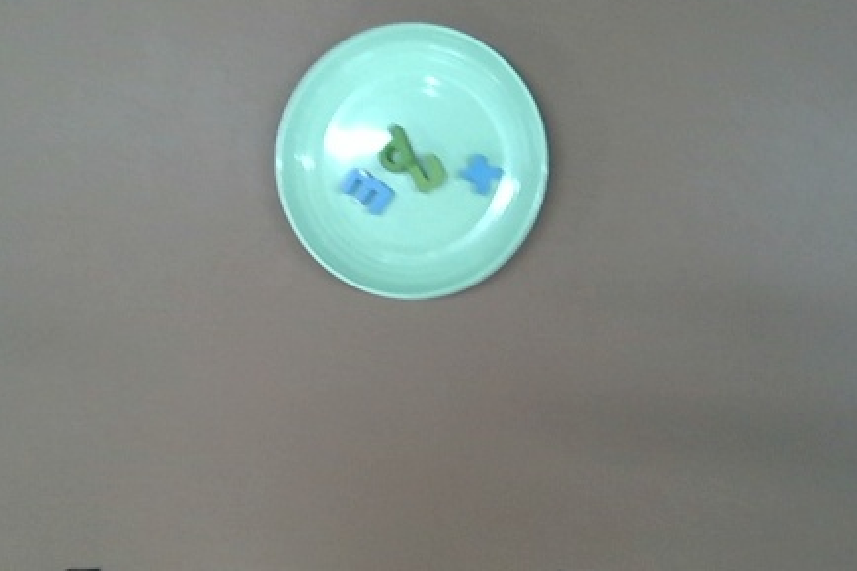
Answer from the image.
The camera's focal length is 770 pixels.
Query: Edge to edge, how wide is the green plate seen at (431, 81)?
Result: 19.9 centimeters
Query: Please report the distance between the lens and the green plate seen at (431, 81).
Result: 57.0 centimeters
